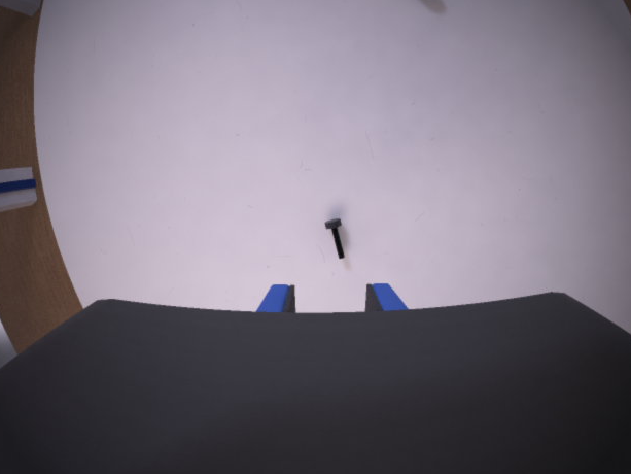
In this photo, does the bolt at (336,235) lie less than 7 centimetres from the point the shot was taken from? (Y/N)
N.
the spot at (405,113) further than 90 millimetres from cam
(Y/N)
Y.
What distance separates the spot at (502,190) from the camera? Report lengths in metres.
About 0.15 metres from the camera.
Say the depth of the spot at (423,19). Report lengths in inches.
It's roughly 5 inches from the lens.
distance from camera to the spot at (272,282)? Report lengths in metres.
0.17 metres from the camera.
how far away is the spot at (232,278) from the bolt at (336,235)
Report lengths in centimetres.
They're about 8 centimetres apart.
